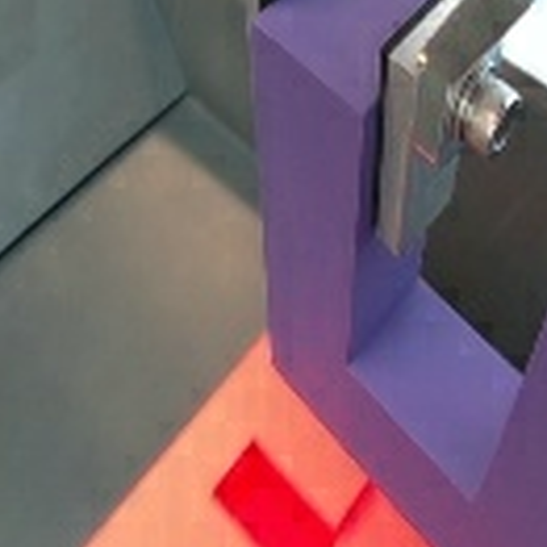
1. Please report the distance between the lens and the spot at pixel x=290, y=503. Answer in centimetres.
It's about 38.3cm away.
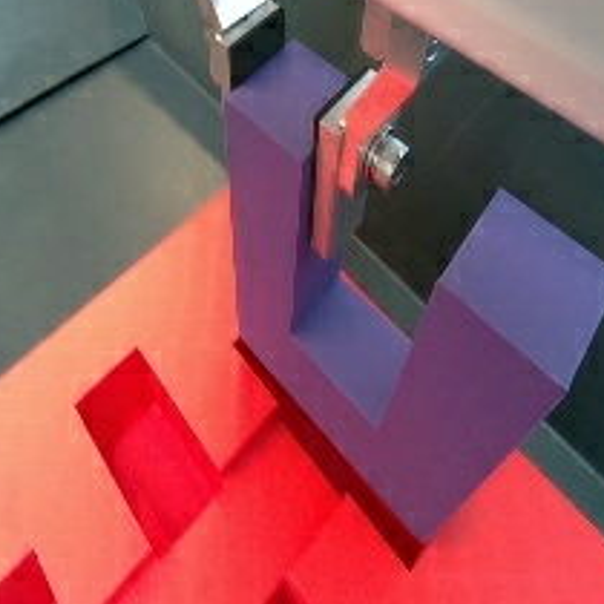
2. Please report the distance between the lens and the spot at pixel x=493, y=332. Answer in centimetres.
It's about 10.4cm away.
